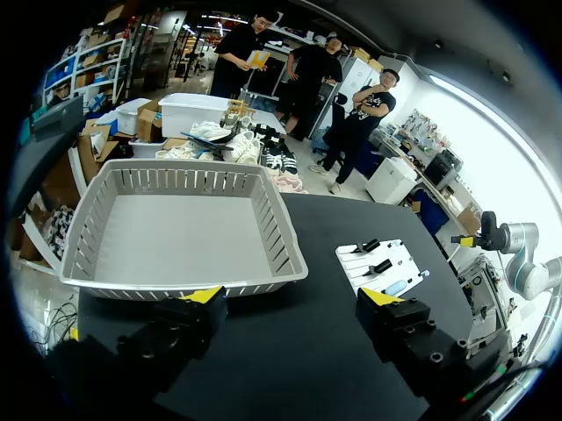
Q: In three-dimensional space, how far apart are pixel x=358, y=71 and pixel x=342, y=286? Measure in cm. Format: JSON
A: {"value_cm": 351.9}
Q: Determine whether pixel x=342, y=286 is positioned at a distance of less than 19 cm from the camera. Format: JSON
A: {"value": false}
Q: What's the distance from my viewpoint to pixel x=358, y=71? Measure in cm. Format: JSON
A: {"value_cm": 229.4}
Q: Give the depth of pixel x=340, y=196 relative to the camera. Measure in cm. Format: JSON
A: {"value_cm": 218.4}
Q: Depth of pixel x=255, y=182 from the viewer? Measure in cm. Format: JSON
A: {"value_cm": 37.9}
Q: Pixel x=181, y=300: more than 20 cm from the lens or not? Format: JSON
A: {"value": false}
